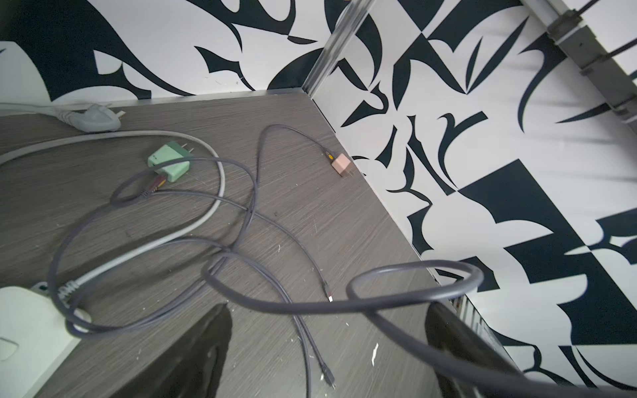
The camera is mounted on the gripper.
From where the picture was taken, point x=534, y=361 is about 600 mm away.
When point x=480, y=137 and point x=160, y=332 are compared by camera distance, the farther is point x=480, y=137.
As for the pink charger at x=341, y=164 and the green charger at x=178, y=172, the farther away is the pink charger.
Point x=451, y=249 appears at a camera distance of 627 mm.
